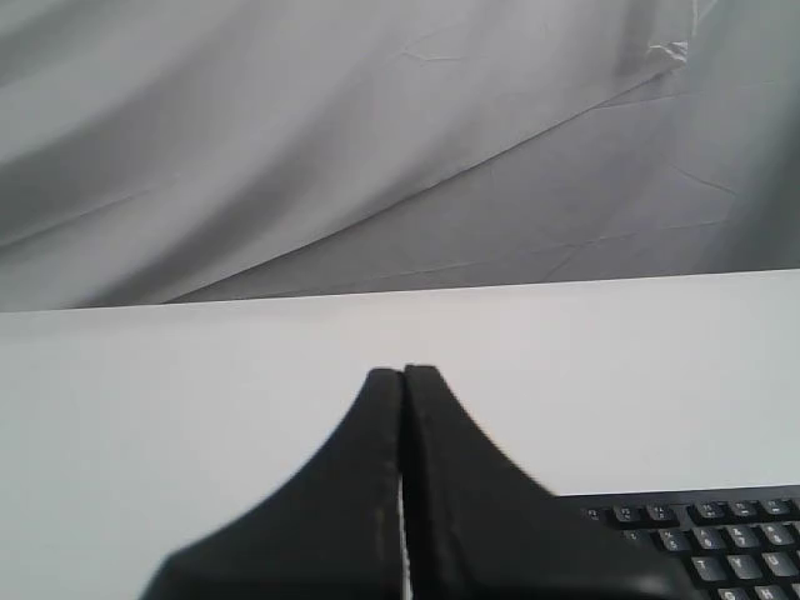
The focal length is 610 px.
The gripper's vertical error to the keyboard located at (719, 539), expressed in its own frame, is 9.9 cm down.
Taken left-right from the claw, the keyboard located at (719, 539) is located 11.5 cm right.
Looking down the gripper's axis, the fingertips are behind the keyboard located at (719, 539) by 7.7 cm.
